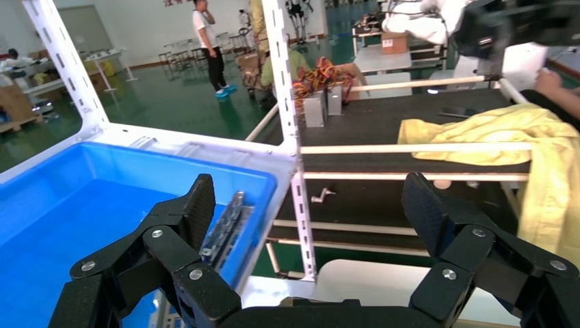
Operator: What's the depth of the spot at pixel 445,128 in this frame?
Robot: It's 109.8cm away.
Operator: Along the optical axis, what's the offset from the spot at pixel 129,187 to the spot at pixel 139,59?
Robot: Looks like 587.5cm.
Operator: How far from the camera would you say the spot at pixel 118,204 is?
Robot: Roughly 43.1cm from the viewpoint.
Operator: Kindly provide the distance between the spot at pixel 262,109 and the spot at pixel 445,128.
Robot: Around 317.4cm, point to point.
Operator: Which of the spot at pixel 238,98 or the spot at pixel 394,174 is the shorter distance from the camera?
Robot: The spot at pixel 394,174, by the look of it.
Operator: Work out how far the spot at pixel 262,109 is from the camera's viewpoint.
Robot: 405.7cm from the camera.
